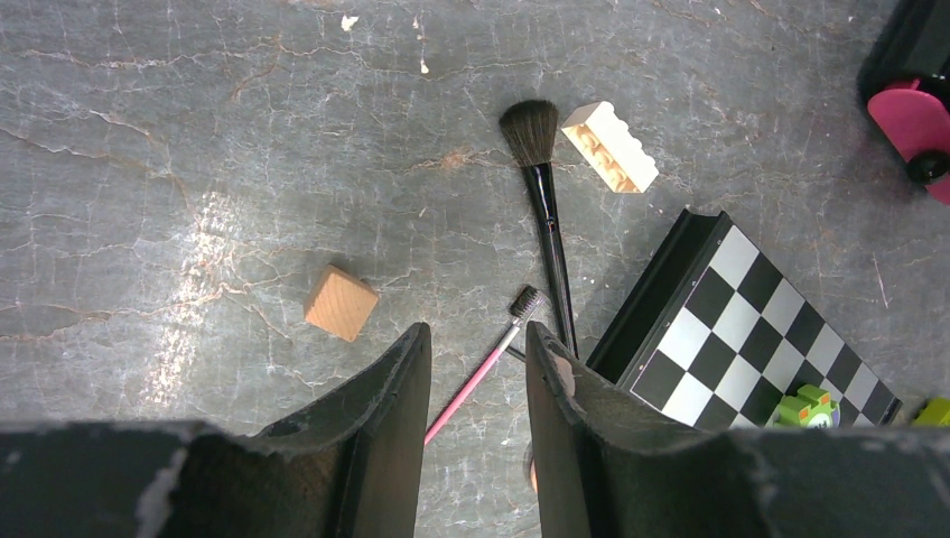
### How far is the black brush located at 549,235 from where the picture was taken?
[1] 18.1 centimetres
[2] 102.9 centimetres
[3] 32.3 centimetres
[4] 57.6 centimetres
[3]

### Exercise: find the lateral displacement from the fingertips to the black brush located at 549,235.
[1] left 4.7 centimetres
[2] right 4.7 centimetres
[2]

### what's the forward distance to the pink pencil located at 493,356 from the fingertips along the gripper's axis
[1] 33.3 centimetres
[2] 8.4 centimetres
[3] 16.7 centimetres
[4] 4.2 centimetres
[2]

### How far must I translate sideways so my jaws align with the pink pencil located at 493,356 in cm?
Right 1.0 centimetres.

